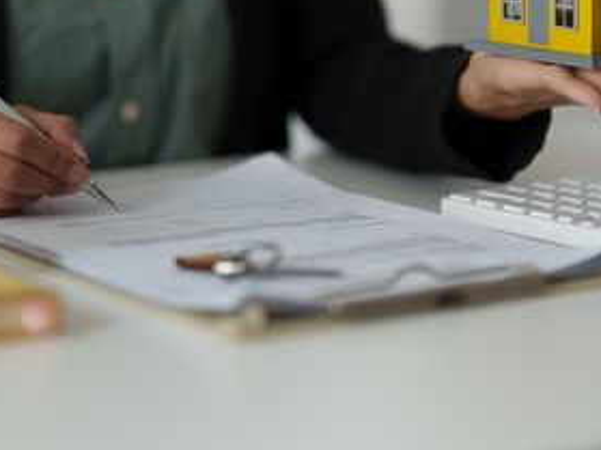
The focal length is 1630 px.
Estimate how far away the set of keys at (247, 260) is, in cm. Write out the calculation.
Endpoints: (179, 268), (332, 267)
True size ≈ 8.0 cm
Size in pixels = sqrt((332 - 179)^2 + (268 - 267)^2) = 153 px
Depth = focal length * true size / size in pixels = 1630 * 8.0 / 153 = 85.2 cm
